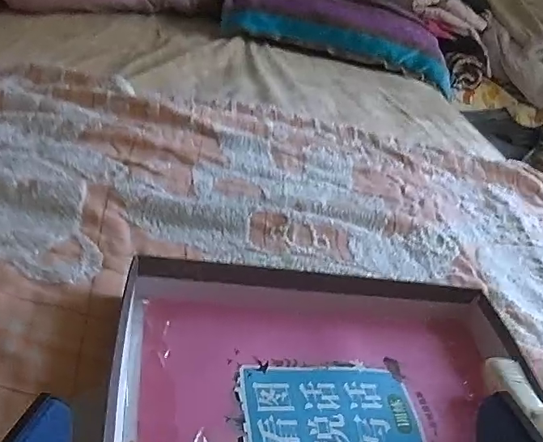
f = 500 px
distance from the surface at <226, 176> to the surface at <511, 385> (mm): 367
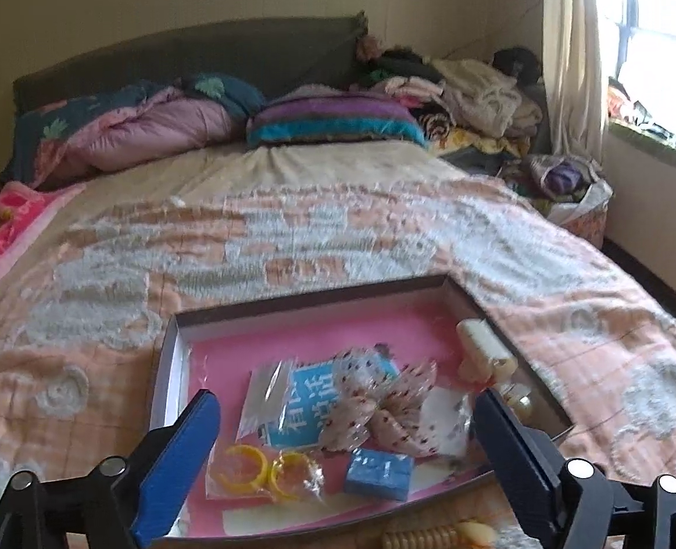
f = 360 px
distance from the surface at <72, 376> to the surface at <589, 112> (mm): 2064
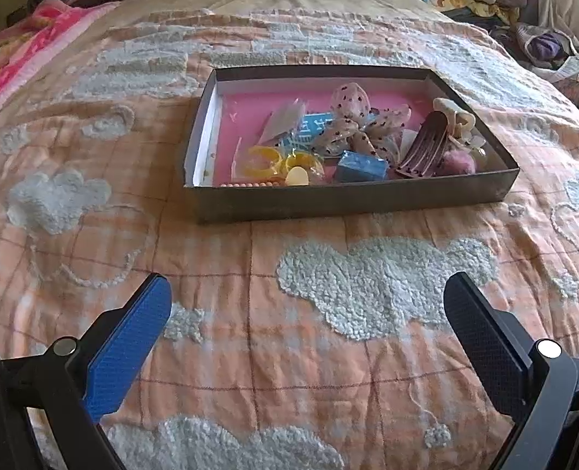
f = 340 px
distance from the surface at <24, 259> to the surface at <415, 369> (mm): 330
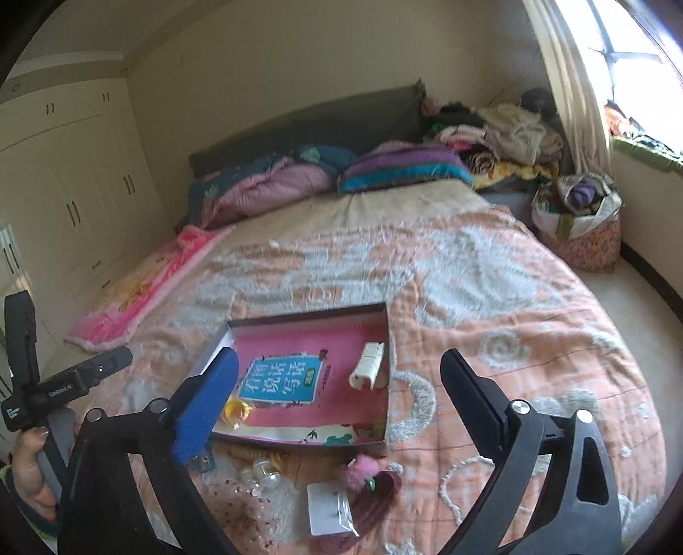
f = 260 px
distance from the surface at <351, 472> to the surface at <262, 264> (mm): 609
